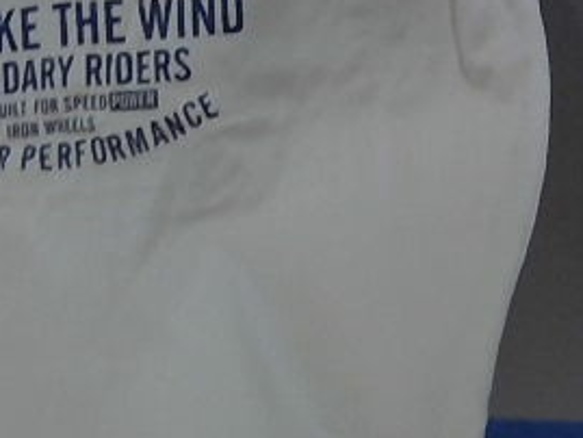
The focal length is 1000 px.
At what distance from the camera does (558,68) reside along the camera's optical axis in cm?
34.6

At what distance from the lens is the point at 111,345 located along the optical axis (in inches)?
14.26

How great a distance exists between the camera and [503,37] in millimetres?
344

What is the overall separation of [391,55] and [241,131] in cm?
6.2

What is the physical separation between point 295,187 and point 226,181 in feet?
0.087

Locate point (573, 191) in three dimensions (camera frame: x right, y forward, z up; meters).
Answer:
(0.099, 0.347, 0.009)

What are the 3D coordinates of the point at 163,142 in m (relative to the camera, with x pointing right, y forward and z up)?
(-0.047, 0.375, 0.029)

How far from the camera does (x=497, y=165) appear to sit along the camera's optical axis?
341 mm

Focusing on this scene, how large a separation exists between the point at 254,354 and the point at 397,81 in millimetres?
110

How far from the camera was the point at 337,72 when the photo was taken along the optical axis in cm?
36.4

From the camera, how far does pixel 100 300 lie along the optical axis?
1.203ft

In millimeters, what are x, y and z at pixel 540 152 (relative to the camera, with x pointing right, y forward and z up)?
(85, 336, 22)

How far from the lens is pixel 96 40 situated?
38.1cm

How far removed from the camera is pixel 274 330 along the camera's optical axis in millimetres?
330

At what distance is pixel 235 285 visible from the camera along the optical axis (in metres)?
0.344
